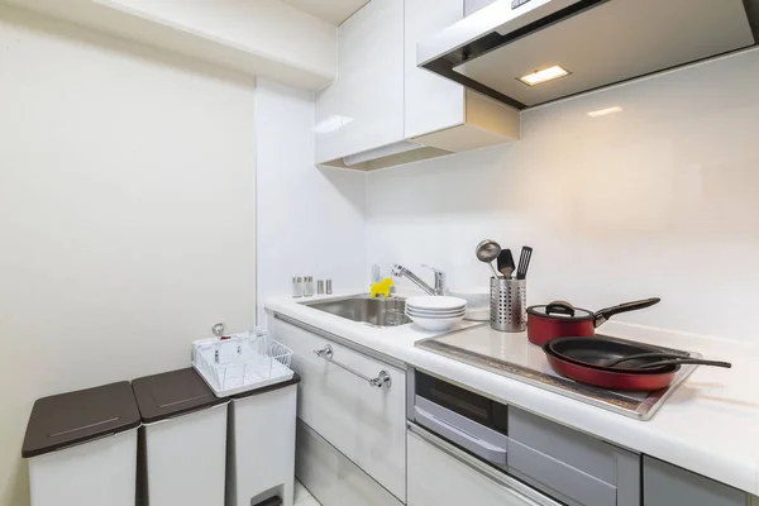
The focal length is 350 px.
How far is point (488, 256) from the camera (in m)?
1.236
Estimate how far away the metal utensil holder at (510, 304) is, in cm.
118.1
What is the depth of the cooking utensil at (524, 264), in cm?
117.8
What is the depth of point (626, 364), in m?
0.714
